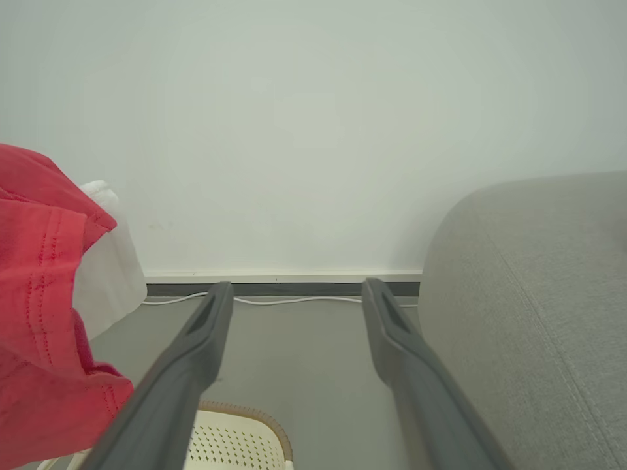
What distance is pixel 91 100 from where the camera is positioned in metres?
0.589

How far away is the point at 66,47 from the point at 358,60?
0.502m

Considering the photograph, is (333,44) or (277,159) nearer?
(333,44)

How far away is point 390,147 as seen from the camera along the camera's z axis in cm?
60.6

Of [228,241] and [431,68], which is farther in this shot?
[228,241]

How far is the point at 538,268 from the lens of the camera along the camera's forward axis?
305mm

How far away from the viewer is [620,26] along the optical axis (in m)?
0.475

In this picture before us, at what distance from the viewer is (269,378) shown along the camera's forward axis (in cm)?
63.3

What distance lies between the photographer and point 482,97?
0.549m

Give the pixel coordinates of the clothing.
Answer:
(107, 261)

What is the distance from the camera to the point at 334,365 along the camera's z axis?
651 mm

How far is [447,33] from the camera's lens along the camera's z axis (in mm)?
504

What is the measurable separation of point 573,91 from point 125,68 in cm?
73.8

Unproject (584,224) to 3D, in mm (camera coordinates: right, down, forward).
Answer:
(266, -10, 330)

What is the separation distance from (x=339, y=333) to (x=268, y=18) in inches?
23.75

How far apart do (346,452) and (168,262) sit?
1.971 feet

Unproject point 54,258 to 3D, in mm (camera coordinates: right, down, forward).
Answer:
(-132, 12, 153)
